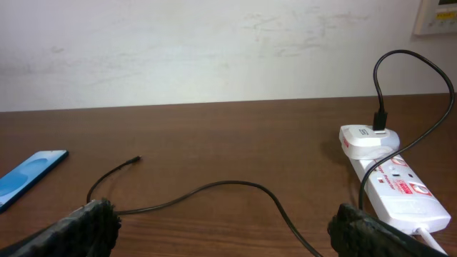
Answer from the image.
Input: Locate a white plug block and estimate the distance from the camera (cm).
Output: column 368, row 139, 32.1 cm
